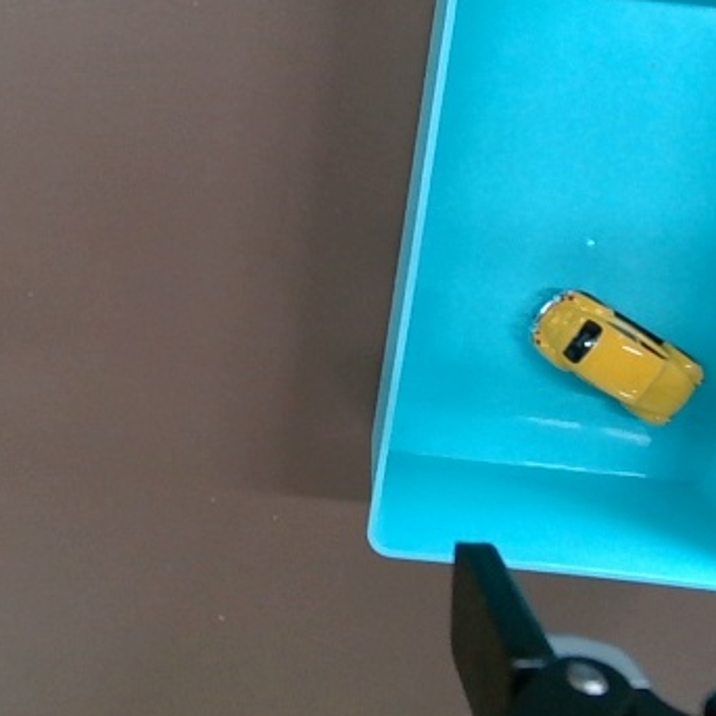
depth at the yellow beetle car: 18.6 in
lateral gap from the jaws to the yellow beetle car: right by 8.3 in
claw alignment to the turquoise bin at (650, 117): right by 9.1 in; up by 4.3 in
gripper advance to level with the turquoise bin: 12.4 in
